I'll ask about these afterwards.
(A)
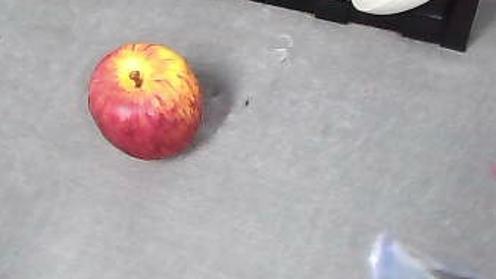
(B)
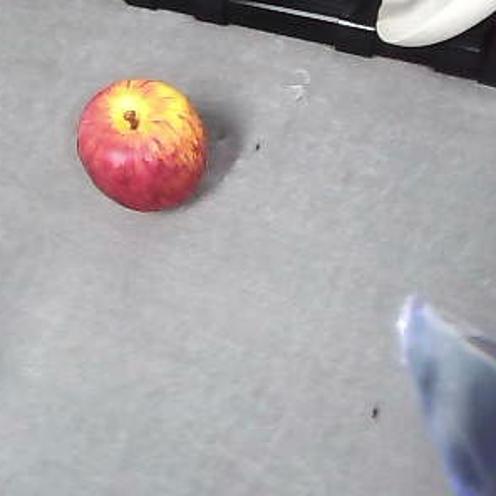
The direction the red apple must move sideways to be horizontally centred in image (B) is right.
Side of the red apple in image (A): left.
